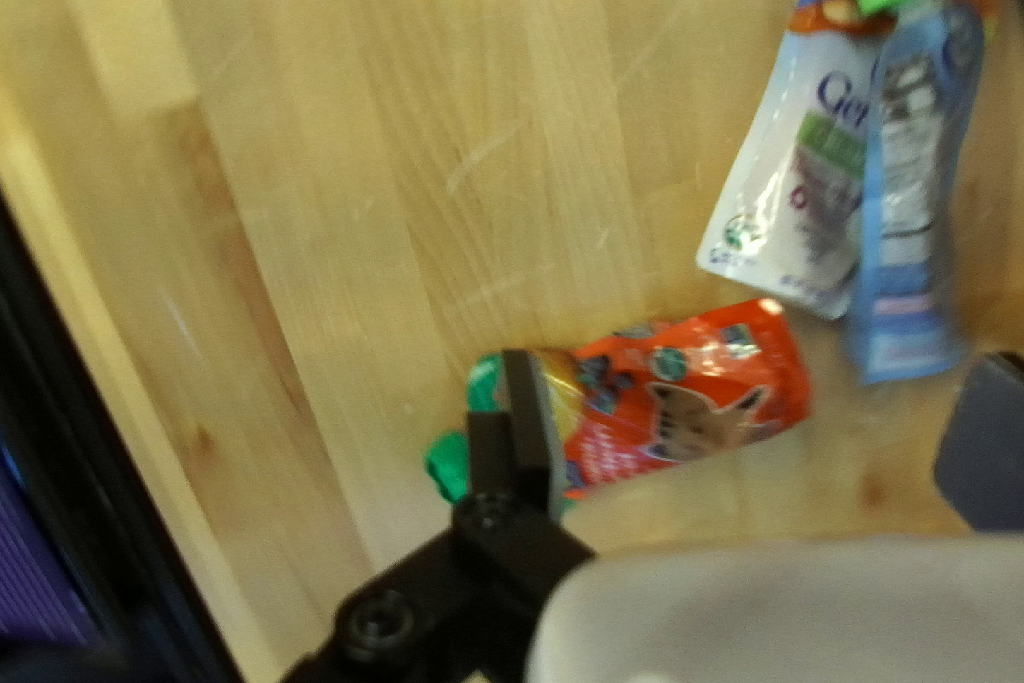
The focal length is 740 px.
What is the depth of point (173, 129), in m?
0.250
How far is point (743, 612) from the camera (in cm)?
8.1
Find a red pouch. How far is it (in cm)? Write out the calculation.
Position in the image: (695, 385)
Endpoints: (579, 419), (798, 352)
Size in pixels = sqrt((798 - 579)^2 + (419 - 352)^2) = 229 px
Actual size: about 8.1 cm
Depth = focal length * actual size / size in pixels = 740 * 8.1 / 229 = 26.2 cm
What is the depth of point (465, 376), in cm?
29.6
